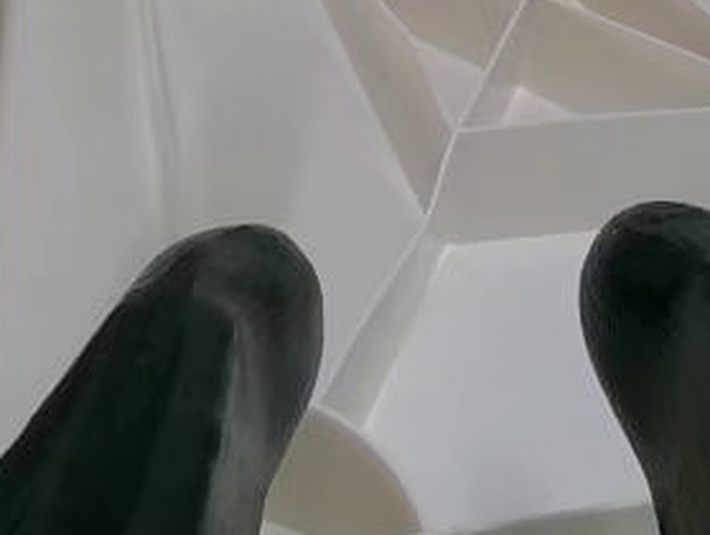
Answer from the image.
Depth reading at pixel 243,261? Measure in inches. ~3.3 inches.
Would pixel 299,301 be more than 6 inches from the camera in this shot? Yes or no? No.
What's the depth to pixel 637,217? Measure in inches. ~3.8 inches.
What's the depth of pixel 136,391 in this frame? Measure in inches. ~2.7 inches.
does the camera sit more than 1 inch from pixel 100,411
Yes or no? Yes.
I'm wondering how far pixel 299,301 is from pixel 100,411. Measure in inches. ~1.1 inches.
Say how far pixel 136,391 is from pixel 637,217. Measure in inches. ~2.0 inches.
